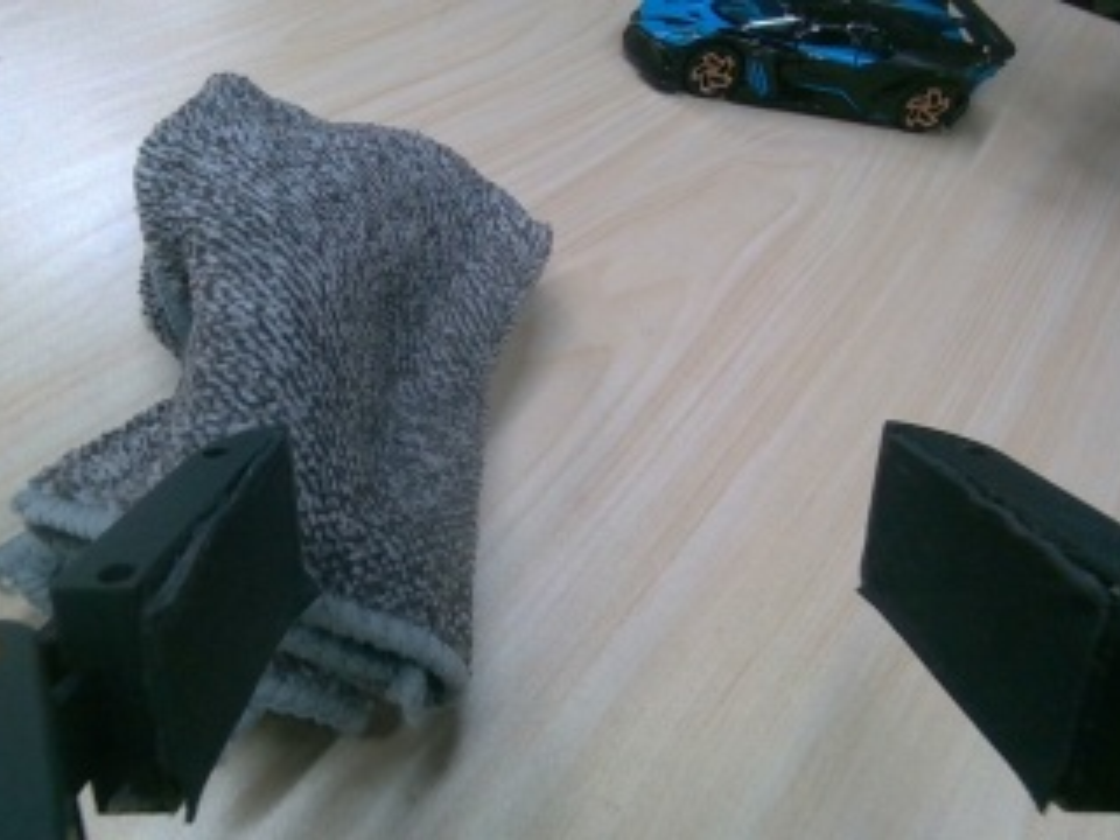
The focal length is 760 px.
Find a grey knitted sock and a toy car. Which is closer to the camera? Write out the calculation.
Grey knitted sock: at (334, 351), depth ≈ 13.2 cm
Toy car: at (817, 50), depth ≈ 29.5 cm
Comparison: 13.2 < 29.5
Answer: grey knitted sock
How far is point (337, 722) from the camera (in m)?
0.126
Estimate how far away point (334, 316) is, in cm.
13.5
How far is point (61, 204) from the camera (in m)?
0.219
